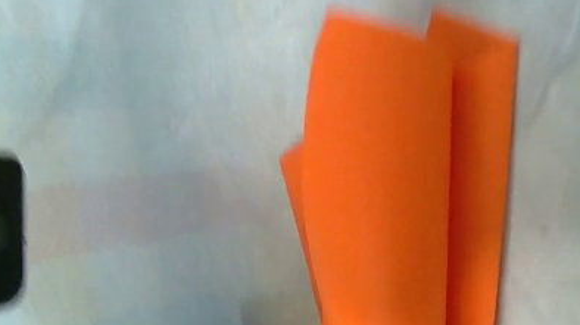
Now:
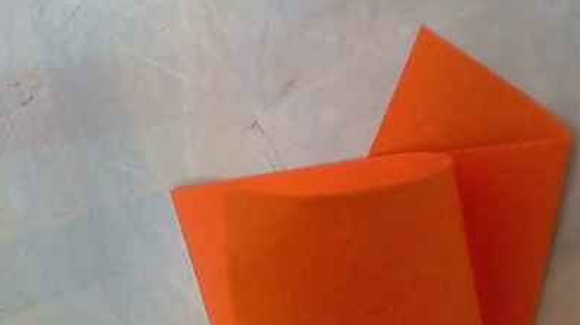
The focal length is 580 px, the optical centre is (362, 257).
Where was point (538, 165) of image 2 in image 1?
[484, 89]
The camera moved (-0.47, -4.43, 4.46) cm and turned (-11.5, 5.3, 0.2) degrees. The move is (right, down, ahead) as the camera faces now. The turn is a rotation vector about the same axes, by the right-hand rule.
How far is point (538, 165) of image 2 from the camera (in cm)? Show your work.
Same point in image 1: (484, 89)
Lens distortion: small
Without the rotation = (484, 89) rotated by (11.5, -5.3, -0.2) degrees = (436, -43)
Parallax in y = -43 - 165 = -208 px
Pixels from centre = -43 - 257 = -300 px
Depth = (focal length * move down - pixels from centre * move ahead) / parallax = (580 * (-4.43) - (-300) * 4.46) / (-208) = (-2569.4 - (-1338)) / (-208) = -1231.4 / (-208) = 5.9 cm
